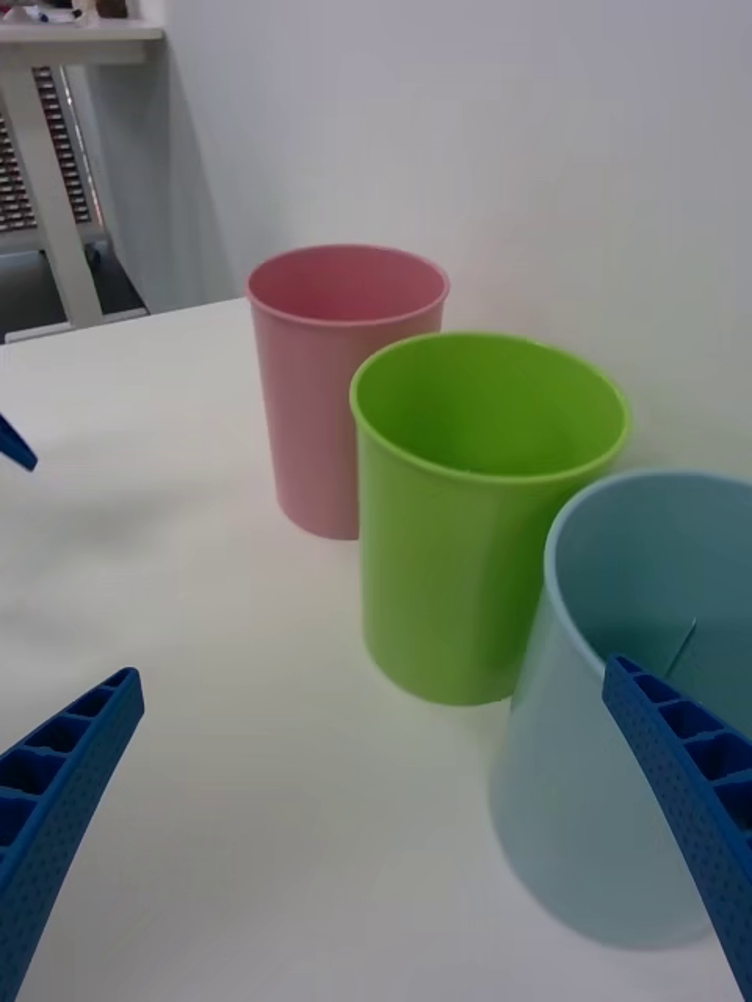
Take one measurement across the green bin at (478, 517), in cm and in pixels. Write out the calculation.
Physical size: about 26.5 cm
Edge pixels: (375, 663), (521, 339)
Size in pixels = sqrt((521 - 375)^2 + (663 - 339)^2) = 355 px
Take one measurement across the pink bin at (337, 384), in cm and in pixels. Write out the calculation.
Physical size: about 23.0 cm
Edge pixels: (274, 478), (368, 244)
Size in pixels = sqrt((368 - 274)^2 + (478 - 244)^2) = 252 px
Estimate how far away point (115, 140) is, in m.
2.220
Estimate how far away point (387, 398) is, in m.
0.414
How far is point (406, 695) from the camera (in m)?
0.471
